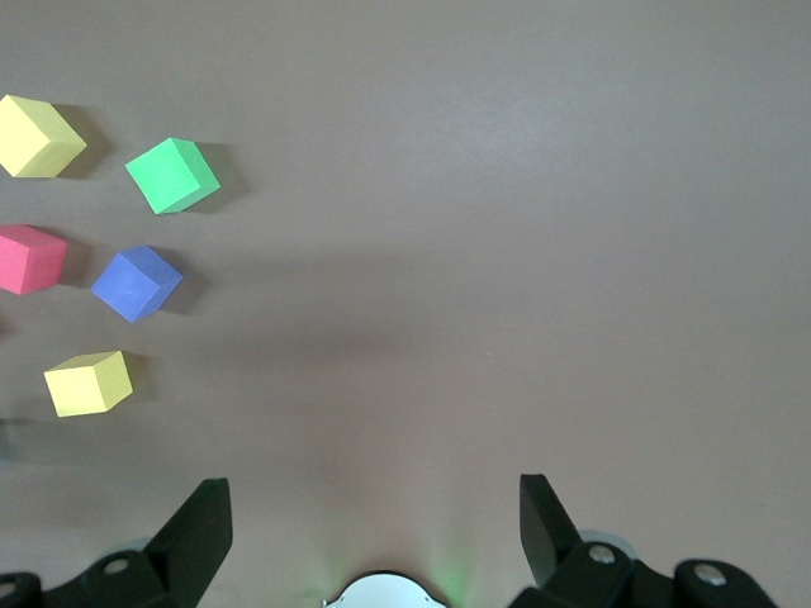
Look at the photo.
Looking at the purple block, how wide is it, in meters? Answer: 0.073
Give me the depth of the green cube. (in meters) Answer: 0.529
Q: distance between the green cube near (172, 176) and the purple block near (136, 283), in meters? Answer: 0.131
